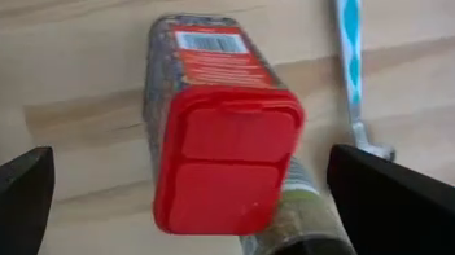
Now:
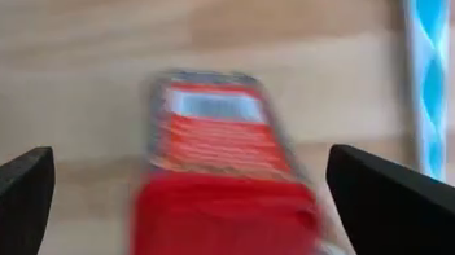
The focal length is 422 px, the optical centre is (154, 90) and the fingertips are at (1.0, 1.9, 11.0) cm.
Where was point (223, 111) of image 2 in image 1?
[215, 45]
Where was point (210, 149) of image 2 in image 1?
[214, 71]
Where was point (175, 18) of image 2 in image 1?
out of view
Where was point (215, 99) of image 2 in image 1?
[207, 36]
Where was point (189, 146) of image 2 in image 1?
[198, 69]
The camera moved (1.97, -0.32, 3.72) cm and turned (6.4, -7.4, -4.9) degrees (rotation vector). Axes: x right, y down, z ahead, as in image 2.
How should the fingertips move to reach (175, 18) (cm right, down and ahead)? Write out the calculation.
Same point in image 1: out of view, so can't triangulate
Estimated depth ~ 16.6 cm
Right of the camera = (x - centre x) * depth / focal length = (175 - 154) * 16.6 / 422 = 0.8 cm
Down from the camera = (y - centre y) * depth / focal length = (18 - 90) * 16.6 / 422 = -2.8 cm
Offset = (right, down, depth) - fingertips = (0.8, -2.8, 16.6) - (1.0, 1.9, 11.0) = (-0.2, -4.7, 5.6) cm
Is that point where the fingertips would close? no
